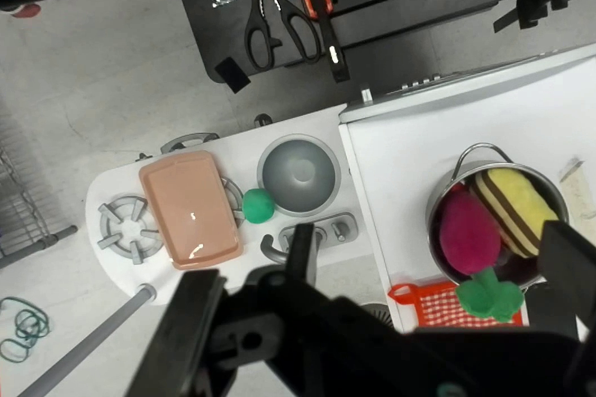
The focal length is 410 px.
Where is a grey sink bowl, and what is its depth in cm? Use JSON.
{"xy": [299, 175], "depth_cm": 83.8}
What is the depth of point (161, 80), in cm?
122.1
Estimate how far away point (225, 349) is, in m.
0.10
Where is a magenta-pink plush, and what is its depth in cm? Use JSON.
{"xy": [470, 234], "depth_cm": 33.8}
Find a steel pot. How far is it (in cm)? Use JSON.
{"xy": [432, 228], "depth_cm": 37.6}
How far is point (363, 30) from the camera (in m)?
0.50
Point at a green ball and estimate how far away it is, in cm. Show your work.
Position in the image: (258, 206)
Opposite edges: (258, 188), (258, 224)
Size in the image = 224 - 188 = 36 px
Physical size ≈ 6.7 cm
Depth = focal length · physical size / size in the image = 410 · 6.7 / 36 = 76.3 cm
